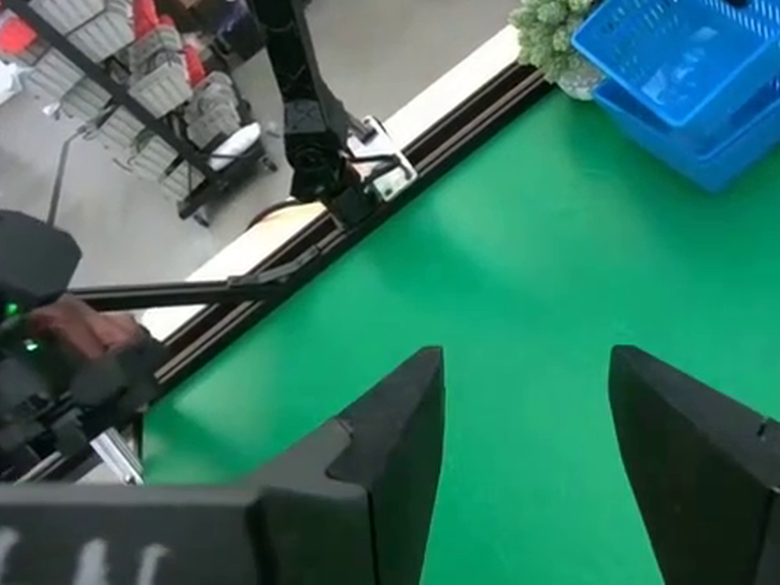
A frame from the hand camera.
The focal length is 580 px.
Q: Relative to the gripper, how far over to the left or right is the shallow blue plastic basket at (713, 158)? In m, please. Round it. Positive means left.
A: -0.18
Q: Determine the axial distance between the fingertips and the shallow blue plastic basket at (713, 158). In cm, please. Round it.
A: 36
